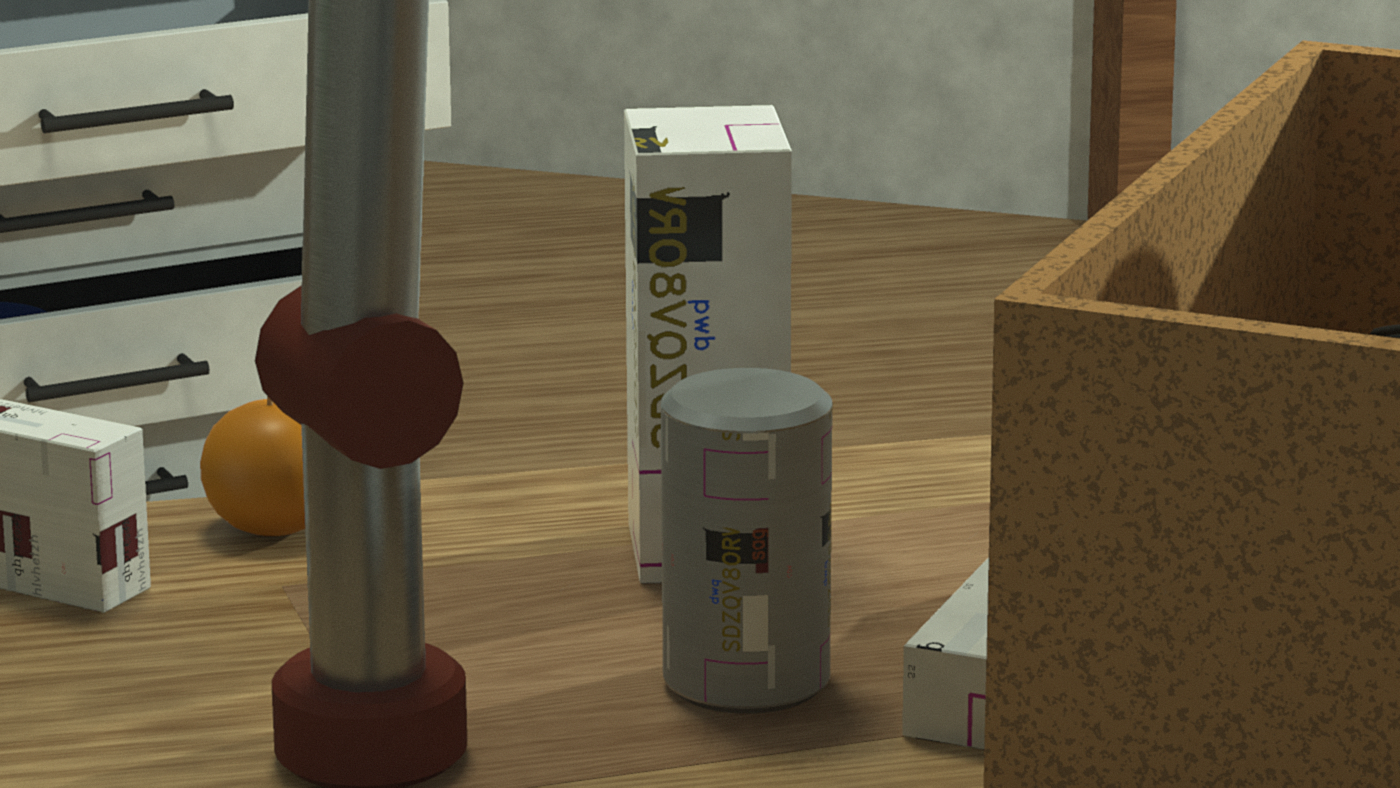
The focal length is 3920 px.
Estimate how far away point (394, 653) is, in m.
1.453
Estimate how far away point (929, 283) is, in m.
4.123
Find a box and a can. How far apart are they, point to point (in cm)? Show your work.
Box: pixel (699, 271), depth ≈ 160.4 cm
Can: pixel (746, 539), depth ≈ 149.3 cm
Offset in the image plane ≈ 10.7 cm
Depth offset = 160.4 − 149.3 = 11.1 cm
Straight-line distance = √(offset in the image plane² + depth offset²) = √(10.7² + 11.1²) = 15.4 cm
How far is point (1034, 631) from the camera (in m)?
1.330
